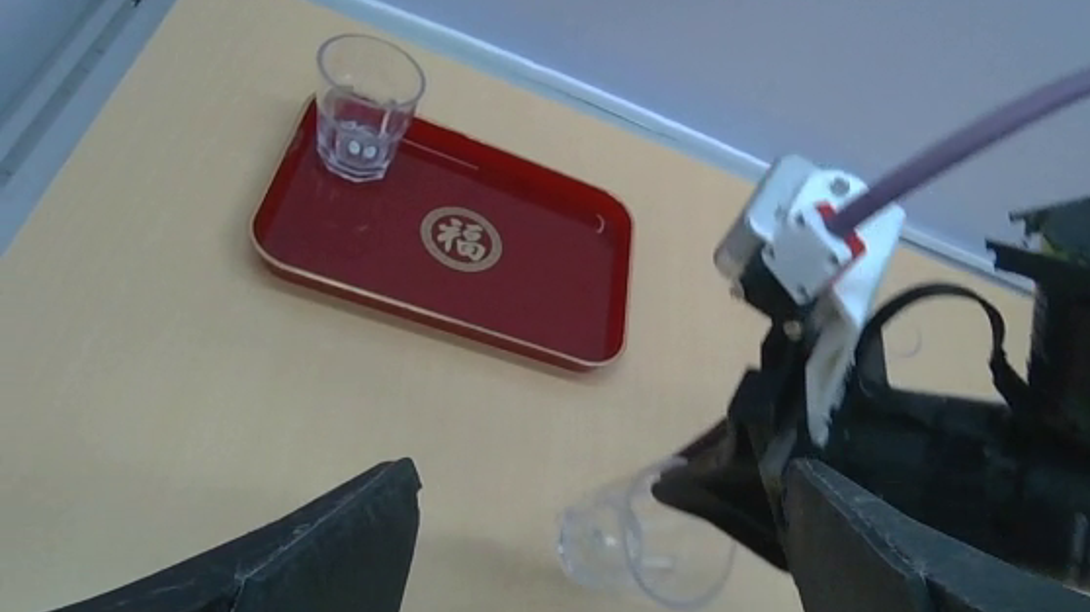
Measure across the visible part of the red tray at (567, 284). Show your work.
Physical span: about 23.9 cm
Edges: (277, 174), (626, 287)
Span in the image = sqrt((626 - 277)^2 + (287 - 174)^2) = 367 px
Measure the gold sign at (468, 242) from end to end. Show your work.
Physical span: about 5.4 cm
Edges: (425, 221), (498, 258)
Span in the image = sqrt((498 - 425)^2 + (258 - 221)^2) = 82 px
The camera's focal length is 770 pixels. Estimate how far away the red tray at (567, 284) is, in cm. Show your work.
Depth = focal length * physical span / span in the image = 770 * 23.9 / 367 = 50.1 cm
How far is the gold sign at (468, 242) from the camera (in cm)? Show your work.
Depth = focal length * physical span / span in the image = 770 * 5.4 / 82 = 50.7 cm
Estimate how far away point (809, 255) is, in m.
0.216
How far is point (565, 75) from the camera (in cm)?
67.5
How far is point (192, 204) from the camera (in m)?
0.445
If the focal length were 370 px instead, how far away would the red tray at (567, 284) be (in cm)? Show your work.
Depth = focal length * physical span / span in the image = 370 * 23.9 / 367 = 24.1 cm
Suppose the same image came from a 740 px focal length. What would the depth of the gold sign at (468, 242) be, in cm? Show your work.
Depth = focal length * physical span / span in the image = 740 * 5.4 / 82 = 48.7 cm
